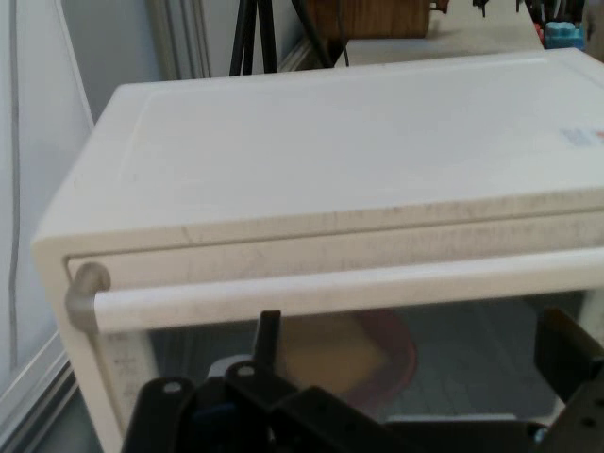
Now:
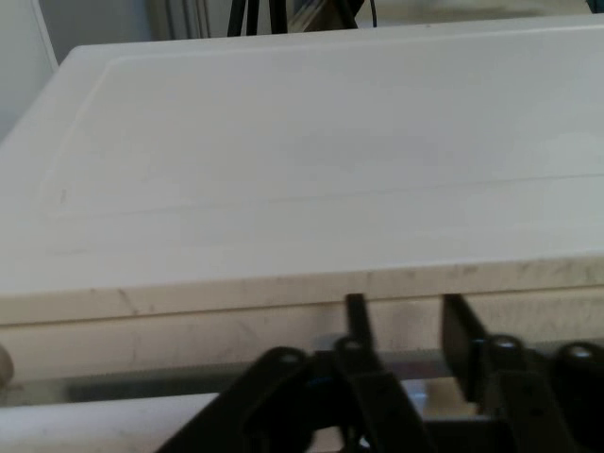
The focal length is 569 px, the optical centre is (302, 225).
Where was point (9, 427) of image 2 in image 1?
[122, 296]
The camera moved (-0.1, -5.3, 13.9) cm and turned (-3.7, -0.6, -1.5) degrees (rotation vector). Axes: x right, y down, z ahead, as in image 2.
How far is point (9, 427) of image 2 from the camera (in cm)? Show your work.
In image 1: (122, 296)
Lens distortion: small
Without the rotation = (122, 296) rotated by (3.7, 0.6, 1.5) degrees = (128, 254)
Shift in y = 254 - 427 = -173 px
Pixels from centre = 254 - 225 = 29 px
Depth = (focal length * move down - pixels from centre * move ahead) / shift = (569 * (-5.3) - 29 * 13.9) / (-173) = (-3015.7 - 403.1) / (-173) = -3418.8 / (-173) = 19.8 cm
